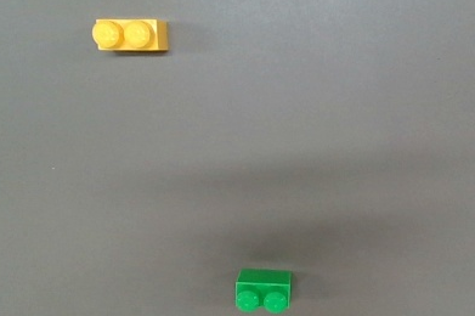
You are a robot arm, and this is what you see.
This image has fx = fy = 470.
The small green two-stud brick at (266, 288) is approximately 1.6 inches in width.
